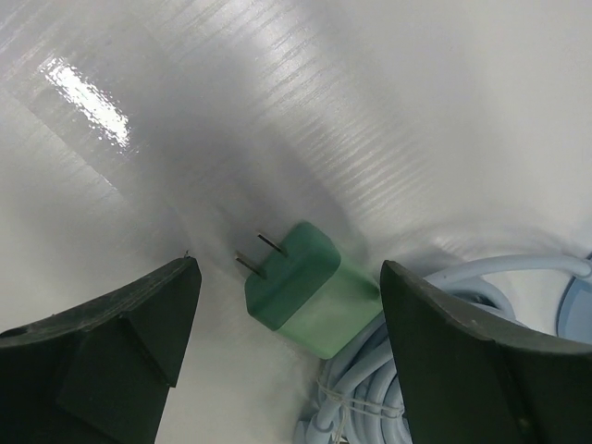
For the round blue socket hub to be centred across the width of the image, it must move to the left.
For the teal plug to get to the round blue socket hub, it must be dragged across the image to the right.
